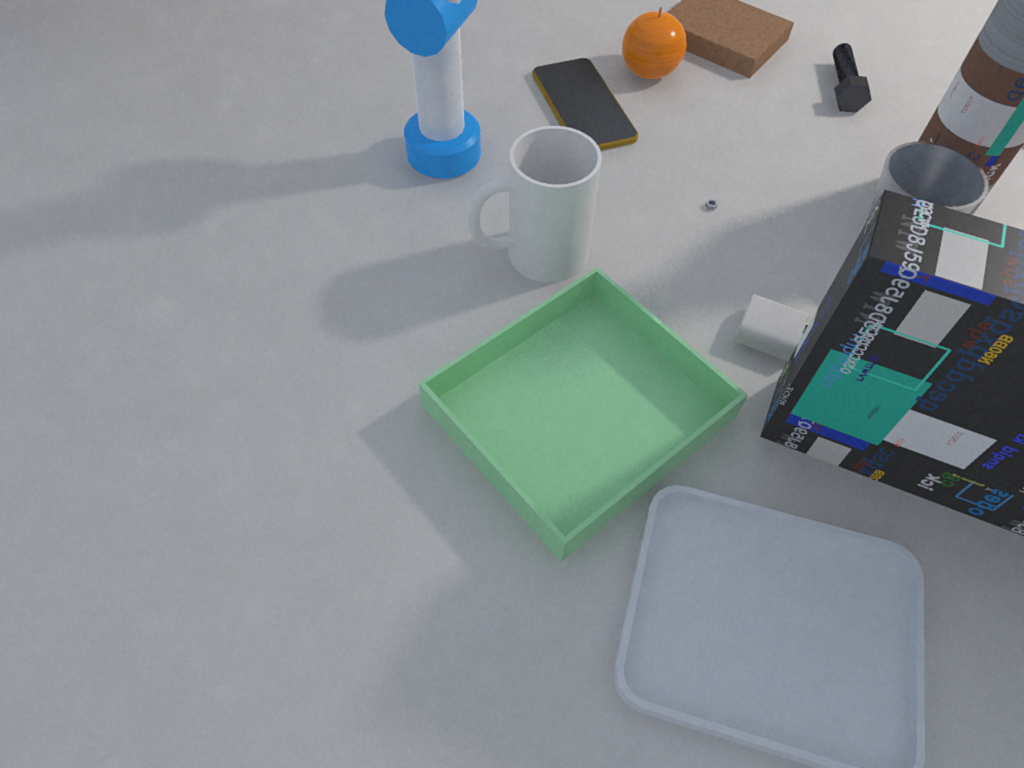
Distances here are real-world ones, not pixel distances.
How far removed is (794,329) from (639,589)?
25.0 cm

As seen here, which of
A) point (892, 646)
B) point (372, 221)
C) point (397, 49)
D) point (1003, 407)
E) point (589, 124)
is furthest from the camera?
point (397, 49)

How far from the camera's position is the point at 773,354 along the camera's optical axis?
59.6cm

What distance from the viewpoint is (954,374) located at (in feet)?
1.42

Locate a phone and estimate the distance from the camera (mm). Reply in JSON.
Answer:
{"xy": [584, 102], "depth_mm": 766}

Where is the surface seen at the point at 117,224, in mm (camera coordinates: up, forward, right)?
(144, 674, -357)

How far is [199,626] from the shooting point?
48.0 centimetres

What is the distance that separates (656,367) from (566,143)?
194 millimetres

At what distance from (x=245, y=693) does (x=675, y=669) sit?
26.6 centimetres

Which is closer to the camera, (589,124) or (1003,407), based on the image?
(1003,407)

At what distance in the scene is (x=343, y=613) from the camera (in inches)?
19.11

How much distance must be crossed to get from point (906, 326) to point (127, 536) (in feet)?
1.69

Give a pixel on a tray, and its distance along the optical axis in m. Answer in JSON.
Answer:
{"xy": [580, 408], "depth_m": 0.570}

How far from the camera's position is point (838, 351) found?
1.506 feet

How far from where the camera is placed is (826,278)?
25.57 inches

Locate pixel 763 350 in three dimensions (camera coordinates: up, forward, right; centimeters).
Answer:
(2.7, 59.7, 20.1)

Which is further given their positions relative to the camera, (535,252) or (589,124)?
(589,124)

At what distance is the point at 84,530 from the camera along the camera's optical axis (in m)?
0.51

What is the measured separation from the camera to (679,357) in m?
0.58
